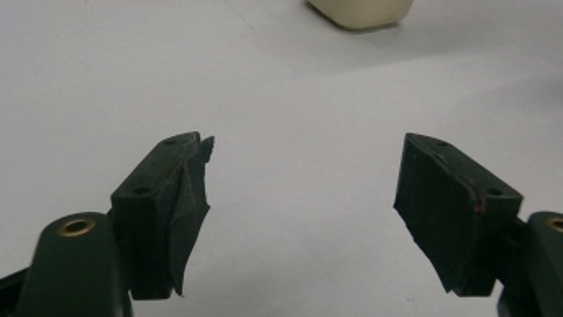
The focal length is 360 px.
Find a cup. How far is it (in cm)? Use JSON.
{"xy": [361, 4], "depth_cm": 28.4}
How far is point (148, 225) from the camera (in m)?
0.077
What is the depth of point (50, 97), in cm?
20.0
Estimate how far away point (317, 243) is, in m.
0.160
